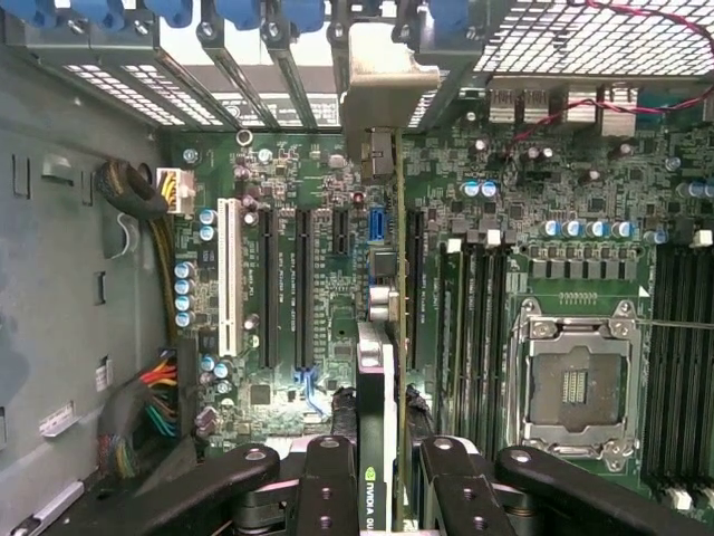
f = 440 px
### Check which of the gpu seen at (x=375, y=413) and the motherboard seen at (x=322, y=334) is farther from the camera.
the motherboard

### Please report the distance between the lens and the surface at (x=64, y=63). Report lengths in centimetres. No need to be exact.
15 centimetres

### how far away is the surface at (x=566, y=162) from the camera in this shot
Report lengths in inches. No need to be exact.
10 inches

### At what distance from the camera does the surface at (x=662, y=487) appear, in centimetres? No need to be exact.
25 centimetres

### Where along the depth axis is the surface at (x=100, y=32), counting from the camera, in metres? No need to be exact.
0.13 metres

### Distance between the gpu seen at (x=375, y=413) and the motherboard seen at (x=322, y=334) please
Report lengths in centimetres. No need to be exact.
13 centimetres

